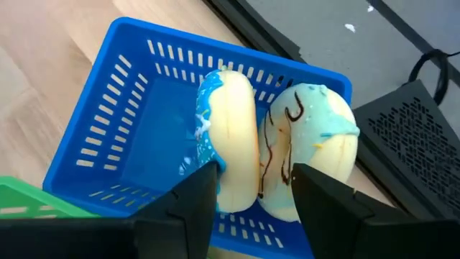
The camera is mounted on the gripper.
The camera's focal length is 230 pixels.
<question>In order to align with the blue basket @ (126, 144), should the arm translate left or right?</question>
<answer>Left</answer>
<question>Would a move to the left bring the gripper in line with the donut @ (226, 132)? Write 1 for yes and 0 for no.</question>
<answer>1</answer>
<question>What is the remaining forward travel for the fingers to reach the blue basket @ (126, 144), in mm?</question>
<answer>62 mm</answer>
